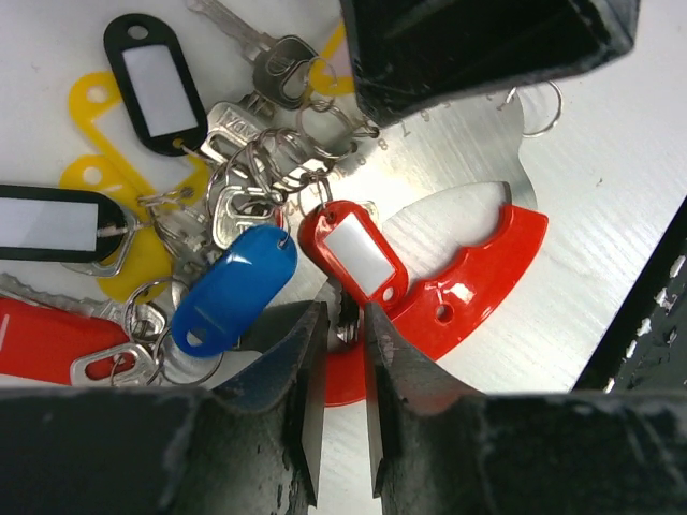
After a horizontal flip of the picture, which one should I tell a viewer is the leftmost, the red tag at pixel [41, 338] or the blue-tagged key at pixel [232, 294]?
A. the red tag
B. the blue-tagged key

B

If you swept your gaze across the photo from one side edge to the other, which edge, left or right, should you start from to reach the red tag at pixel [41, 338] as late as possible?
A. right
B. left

A

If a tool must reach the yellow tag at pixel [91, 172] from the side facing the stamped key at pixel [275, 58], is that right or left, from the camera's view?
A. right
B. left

A

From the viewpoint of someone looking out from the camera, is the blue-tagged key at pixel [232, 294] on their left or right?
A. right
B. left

B

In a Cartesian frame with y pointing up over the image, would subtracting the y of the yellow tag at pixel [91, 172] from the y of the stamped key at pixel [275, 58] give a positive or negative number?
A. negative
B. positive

B

